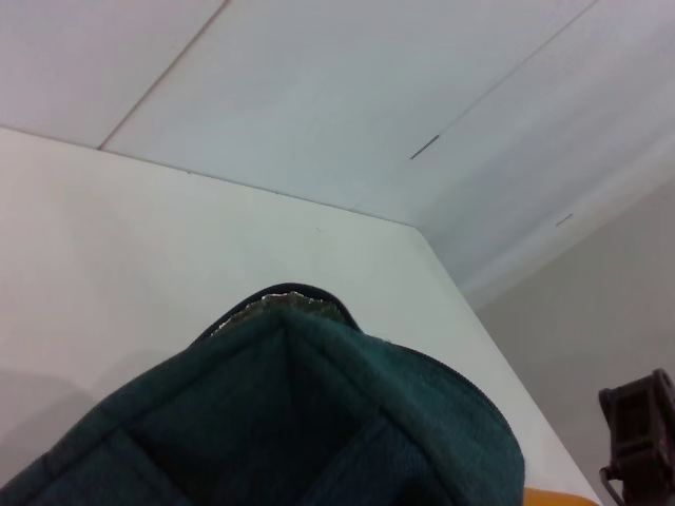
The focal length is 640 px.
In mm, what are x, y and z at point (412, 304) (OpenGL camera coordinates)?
(101, -60, -797)

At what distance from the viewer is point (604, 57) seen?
77.0cm

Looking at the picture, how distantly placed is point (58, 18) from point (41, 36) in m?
0.015

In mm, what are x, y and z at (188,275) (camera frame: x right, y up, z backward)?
(-107, -15, -484)

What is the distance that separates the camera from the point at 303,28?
1.586 feet

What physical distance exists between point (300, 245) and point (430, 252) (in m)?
0.363

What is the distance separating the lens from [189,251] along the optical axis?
19.86 inches

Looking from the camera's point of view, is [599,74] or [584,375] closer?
[599,74]

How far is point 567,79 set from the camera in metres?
0.775

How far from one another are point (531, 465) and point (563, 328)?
39.37 inches

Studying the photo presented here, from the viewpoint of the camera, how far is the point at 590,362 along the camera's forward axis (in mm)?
1661

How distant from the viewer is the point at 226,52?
46.7cm

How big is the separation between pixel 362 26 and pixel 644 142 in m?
0.847

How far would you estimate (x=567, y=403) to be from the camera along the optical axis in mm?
1683

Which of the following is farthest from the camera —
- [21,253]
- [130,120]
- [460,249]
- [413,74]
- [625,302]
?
[625,302]

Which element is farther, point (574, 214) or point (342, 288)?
point (574, 214)

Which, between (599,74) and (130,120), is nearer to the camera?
(130,120)

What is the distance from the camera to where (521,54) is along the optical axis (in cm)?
67.1

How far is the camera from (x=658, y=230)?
62.38 inches

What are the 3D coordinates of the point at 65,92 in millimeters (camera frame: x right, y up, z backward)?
(-176, 109, -431)

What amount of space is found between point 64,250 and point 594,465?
1.597 meters

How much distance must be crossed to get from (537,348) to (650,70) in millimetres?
981

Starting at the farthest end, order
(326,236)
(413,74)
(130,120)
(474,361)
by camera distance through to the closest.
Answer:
(474,361) → (326,236) → (413,74) → (130,120)
